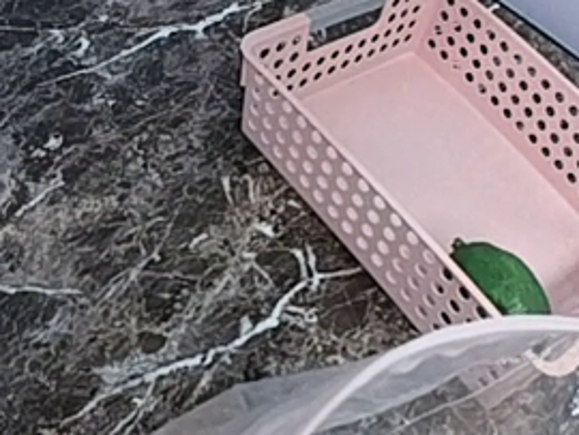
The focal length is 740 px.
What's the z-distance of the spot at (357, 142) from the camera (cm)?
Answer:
roughly 55.8 centimeters
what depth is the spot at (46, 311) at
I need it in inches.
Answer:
roughly 17.0 inches
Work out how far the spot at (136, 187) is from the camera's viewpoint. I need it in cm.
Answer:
roughly 50.0 centimeters
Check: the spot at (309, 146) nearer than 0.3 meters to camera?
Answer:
no
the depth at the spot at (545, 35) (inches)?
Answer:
roughly 28.6 inches
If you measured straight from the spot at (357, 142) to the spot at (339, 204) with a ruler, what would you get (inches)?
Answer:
roughly 3.9 inches
